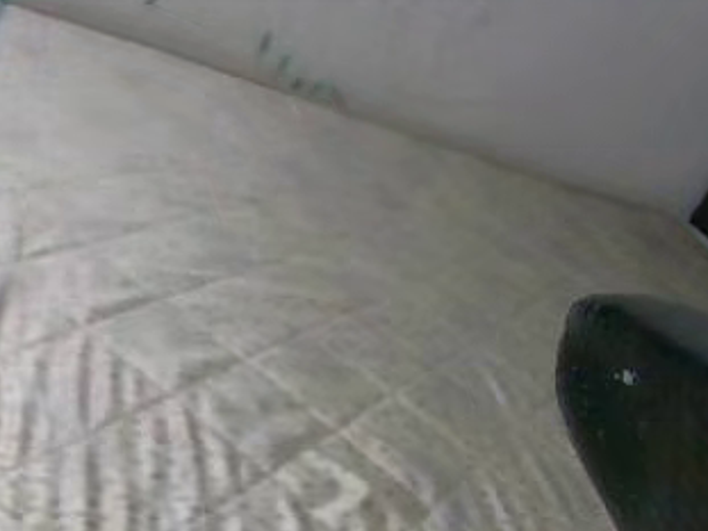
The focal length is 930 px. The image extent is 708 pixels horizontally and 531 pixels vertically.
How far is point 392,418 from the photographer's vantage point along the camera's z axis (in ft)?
2.557

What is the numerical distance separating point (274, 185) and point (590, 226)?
23.09 inches

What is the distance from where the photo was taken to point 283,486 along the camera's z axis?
64.5 cm

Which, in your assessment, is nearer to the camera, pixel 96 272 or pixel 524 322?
pixel 96 272

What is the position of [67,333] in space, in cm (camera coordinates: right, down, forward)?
(-21.4, 5.2, 67.4)

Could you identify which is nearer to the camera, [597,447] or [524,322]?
[597,447]

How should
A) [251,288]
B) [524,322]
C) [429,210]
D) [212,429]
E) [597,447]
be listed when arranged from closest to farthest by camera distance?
[597,447] < [212,429] < [251,288] < [524,322] < [429,210]

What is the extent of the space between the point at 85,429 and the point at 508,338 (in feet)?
1.730

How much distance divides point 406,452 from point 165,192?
37.6cm

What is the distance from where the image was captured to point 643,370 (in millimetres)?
92

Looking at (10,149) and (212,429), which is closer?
(212,429)

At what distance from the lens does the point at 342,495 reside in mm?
668

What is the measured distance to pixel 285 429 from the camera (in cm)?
70.1

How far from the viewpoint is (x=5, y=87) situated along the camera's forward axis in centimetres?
97.5

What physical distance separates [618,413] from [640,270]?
1335mm

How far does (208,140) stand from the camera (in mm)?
1101

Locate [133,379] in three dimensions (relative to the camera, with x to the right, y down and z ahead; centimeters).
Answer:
(-16.2, 8.4, 66.7)

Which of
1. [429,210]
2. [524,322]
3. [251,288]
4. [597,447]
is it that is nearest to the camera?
[597,447]

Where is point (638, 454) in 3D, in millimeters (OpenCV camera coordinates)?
(26, 18, 92)

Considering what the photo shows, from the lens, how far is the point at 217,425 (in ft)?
2.185

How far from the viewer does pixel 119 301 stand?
0.739 m

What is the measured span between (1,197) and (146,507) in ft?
1.174

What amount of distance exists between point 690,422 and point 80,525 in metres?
0.506
